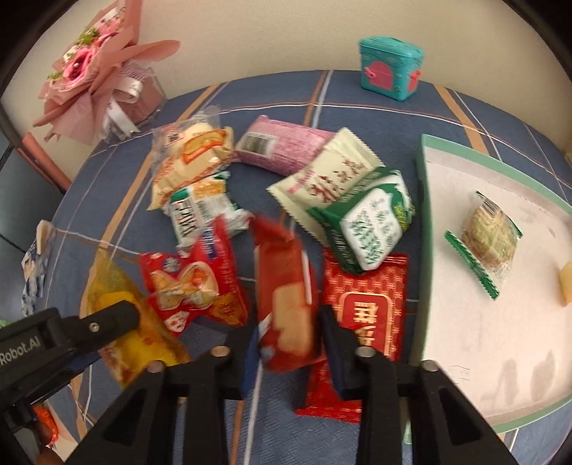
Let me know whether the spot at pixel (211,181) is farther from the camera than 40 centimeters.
no
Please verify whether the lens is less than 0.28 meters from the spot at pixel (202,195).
yes
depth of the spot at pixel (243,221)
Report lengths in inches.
about 6.4 inches
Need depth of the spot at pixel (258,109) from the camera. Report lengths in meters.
about 0.246 meters
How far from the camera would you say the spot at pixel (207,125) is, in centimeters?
about 20.0 centimeters
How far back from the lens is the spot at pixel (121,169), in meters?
about 0.272 meters
